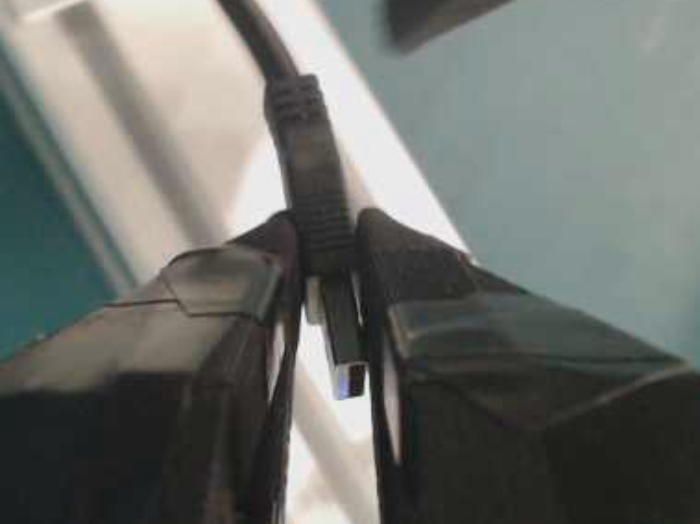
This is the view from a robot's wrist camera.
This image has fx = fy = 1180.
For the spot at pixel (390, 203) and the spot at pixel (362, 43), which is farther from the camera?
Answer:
the spot at pixel (362, 43)
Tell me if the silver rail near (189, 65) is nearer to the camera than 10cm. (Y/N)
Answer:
N
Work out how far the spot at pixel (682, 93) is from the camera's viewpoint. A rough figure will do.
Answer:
around 28cm
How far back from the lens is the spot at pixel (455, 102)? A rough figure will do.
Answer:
around 26cm
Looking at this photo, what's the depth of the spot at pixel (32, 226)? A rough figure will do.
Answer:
around 23cm
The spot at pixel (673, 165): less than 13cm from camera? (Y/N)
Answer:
N
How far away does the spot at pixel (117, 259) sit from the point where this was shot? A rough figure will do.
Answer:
around 22cm
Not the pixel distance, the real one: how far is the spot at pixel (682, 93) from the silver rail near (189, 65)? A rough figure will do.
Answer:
around 12cm
